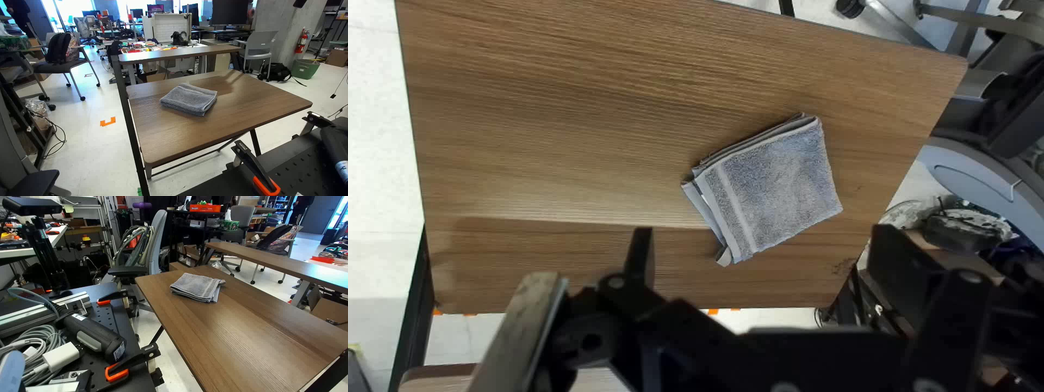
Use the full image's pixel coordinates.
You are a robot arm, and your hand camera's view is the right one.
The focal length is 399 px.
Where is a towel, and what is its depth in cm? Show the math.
Position in the image: (774, 188)
Edge pixels: (705, 219), (828, 159)
Span in pixels = √((828 - 705)² + (219 - 159)²) = 137 px
Real span ≈ 17.7 cm
Depth = focal length · real span / span in pixels = 399 · 17.7 / 137 = 51.5 cm
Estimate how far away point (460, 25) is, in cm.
36.2
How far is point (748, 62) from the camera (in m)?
0.439
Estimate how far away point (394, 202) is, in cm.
111.2
